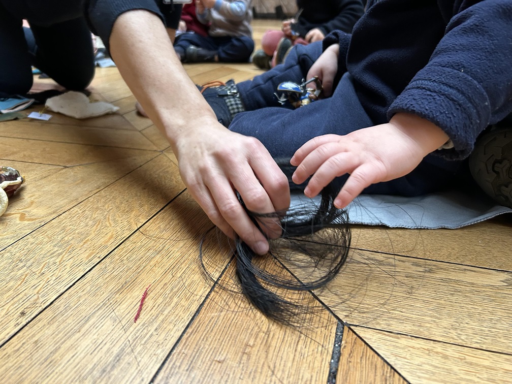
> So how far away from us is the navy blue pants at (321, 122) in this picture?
Depth: 63.9 cm.
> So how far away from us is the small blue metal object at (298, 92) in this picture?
Depth: 79.1 cm.
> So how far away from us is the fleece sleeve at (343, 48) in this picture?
Depth: 77.0 cm.
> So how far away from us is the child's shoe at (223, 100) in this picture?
Depth: 82.9 cm.
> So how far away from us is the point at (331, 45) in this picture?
Depth: 80.7 cm.
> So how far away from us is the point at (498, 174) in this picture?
Depth: 58.4 cm.
